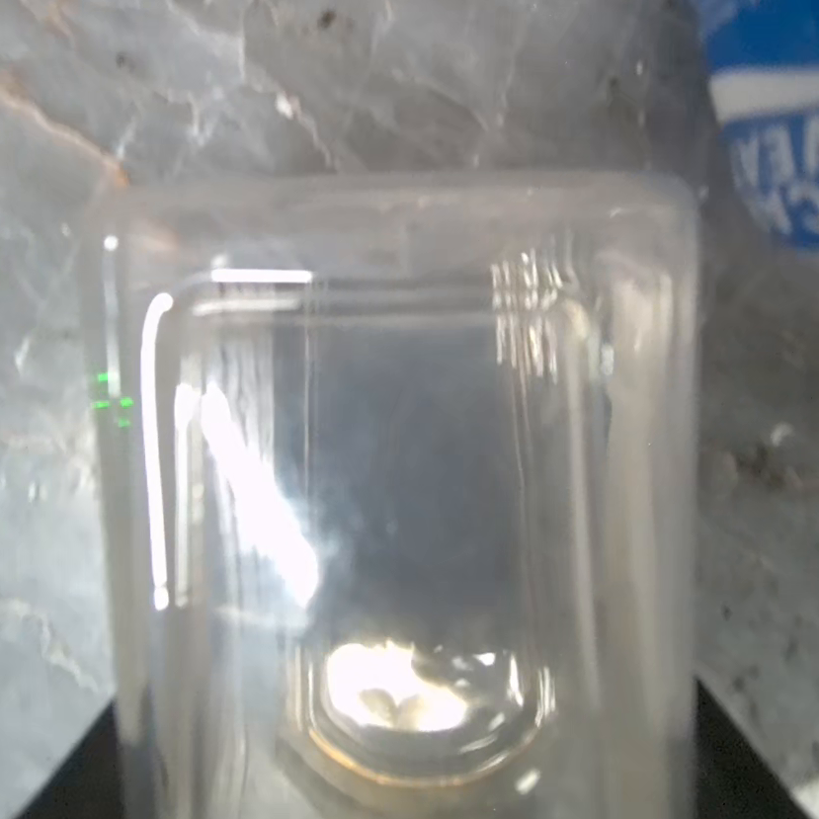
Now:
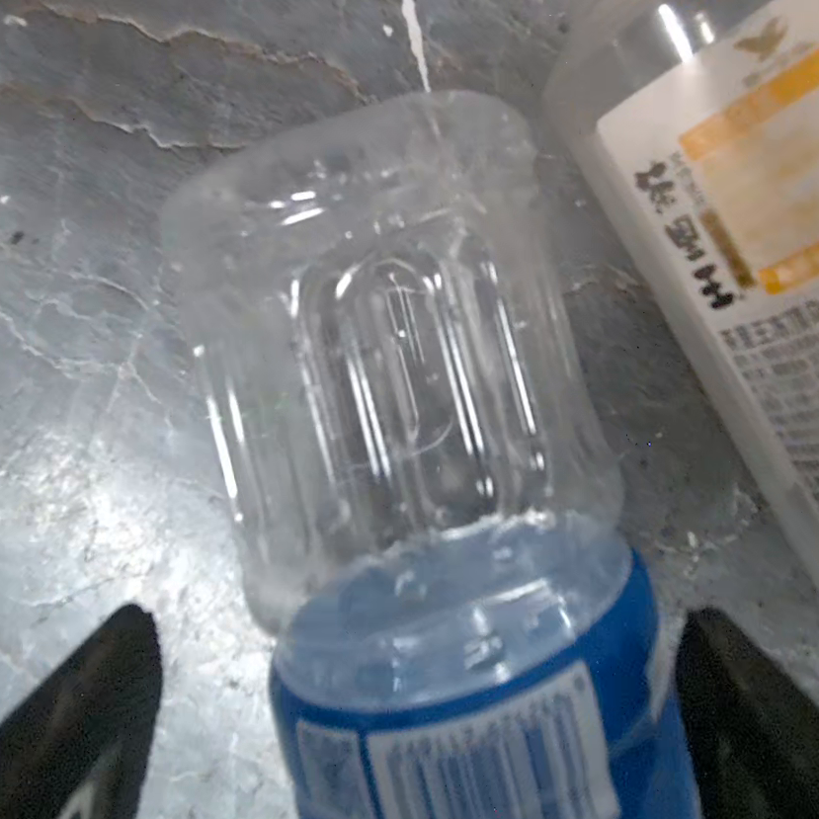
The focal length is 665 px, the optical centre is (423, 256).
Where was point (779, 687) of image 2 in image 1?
on the gripper
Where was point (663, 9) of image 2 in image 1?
out of view
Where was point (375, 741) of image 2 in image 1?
moved
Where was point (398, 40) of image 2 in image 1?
out of view
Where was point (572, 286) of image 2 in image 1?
out of view
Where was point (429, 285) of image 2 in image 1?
out of view
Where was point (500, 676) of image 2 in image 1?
moved
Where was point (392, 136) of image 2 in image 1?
out of view
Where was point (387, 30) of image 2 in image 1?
out of view
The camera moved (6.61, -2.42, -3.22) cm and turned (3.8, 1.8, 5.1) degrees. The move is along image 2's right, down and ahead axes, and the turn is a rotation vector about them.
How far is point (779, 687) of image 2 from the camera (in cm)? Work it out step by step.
Match in image 1: it moves with the camera, so can't triangulate
Estimated depth ≈ 7.8 cm
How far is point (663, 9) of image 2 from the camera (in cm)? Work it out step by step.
Match in image 1: out of view, so can't triangulate
Estimated depth ≈ 9.7 cm
